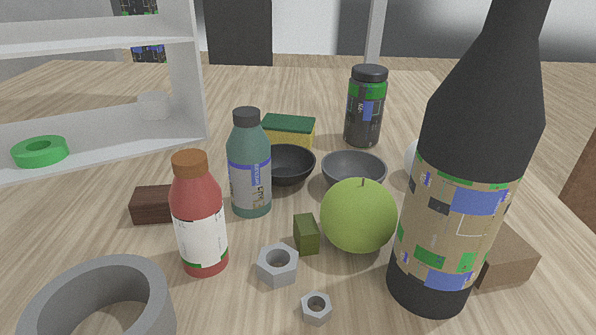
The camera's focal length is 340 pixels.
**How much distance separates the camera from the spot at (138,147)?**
Approximately 21.6 inches.

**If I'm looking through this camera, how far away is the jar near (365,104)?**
Approximately 20.9 inches.

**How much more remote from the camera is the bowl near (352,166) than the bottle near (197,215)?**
Approximately 8.0 inches.

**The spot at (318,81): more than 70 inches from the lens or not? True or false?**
False.

